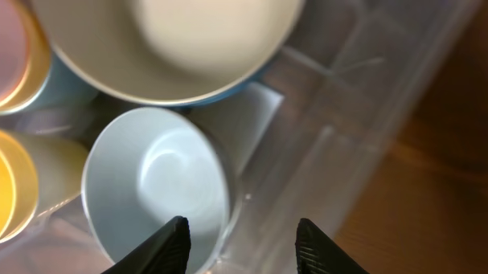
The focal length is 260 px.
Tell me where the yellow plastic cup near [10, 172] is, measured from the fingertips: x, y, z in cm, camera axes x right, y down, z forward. -13.4, -1.8, 5.6
